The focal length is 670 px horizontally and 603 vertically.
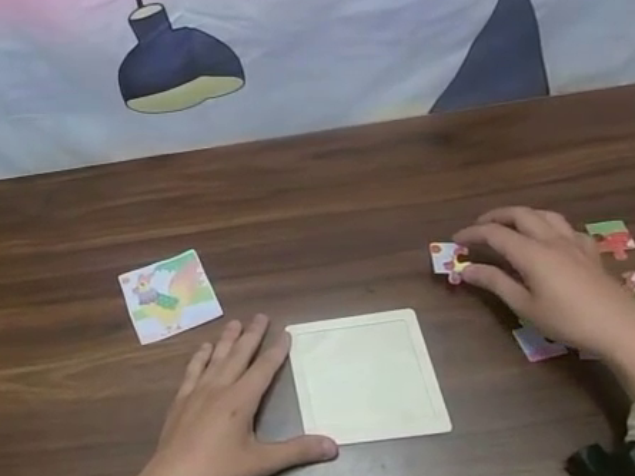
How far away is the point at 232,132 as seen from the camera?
0.67 m

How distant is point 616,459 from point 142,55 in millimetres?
484

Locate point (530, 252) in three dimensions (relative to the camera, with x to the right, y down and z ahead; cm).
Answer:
(15.3, 1.1, 53.4)

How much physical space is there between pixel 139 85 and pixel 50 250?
0.20 metres

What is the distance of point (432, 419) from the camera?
21.41 inches

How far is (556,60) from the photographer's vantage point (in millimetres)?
673

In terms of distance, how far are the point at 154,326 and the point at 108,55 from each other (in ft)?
0.87

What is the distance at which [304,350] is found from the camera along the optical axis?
1.890ft

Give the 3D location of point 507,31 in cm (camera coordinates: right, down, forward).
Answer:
(16.5, -20.4, 62.0)

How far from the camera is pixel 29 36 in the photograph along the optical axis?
0.49 meters

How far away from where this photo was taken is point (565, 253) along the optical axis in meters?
0.53

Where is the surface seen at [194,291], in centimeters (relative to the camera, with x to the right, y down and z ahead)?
(-11.3, 5.4, 61.0)

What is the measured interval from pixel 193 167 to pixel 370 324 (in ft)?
0.85

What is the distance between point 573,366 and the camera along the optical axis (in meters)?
0.58

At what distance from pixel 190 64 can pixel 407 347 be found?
31.9 centimetres

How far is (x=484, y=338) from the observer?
587mm

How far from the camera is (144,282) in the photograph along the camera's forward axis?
2.018 ft
